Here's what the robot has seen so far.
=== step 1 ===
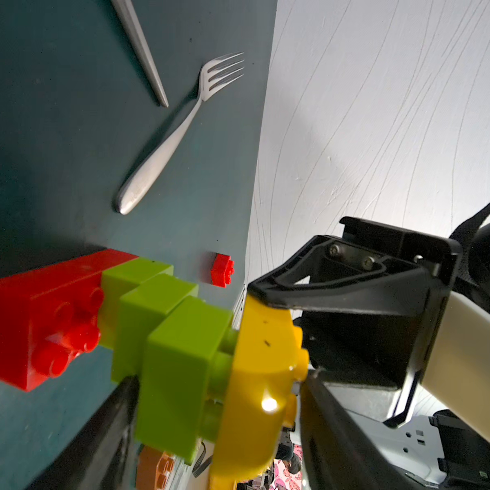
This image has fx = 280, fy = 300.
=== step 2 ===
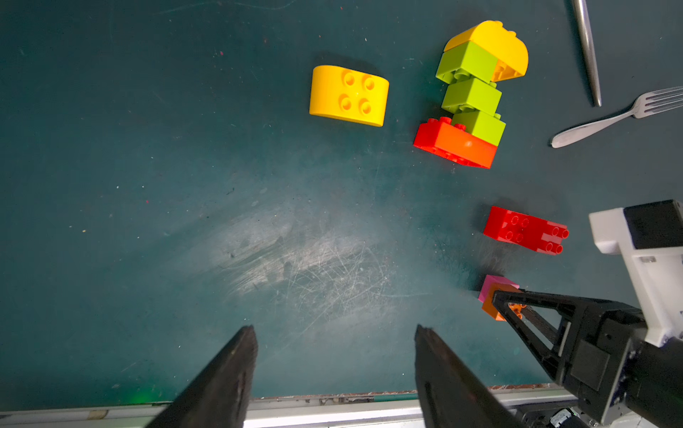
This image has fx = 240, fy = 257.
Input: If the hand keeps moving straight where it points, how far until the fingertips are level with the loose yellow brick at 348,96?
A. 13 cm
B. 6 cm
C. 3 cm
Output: A
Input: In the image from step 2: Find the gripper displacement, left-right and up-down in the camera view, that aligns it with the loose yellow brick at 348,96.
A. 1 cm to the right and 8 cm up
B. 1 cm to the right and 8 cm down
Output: A
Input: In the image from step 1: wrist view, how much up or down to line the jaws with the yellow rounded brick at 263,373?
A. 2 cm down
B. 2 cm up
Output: B
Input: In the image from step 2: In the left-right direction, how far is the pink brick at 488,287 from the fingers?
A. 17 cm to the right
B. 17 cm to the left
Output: A
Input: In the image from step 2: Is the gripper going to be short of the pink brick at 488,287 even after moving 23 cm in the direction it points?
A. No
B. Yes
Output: A
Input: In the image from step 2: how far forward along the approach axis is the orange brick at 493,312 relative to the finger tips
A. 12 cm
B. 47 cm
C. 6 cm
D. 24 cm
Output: A
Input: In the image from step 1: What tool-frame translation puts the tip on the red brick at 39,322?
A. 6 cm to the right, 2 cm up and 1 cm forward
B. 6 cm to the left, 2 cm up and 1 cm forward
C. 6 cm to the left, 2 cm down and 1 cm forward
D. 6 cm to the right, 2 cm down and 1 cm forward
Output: B
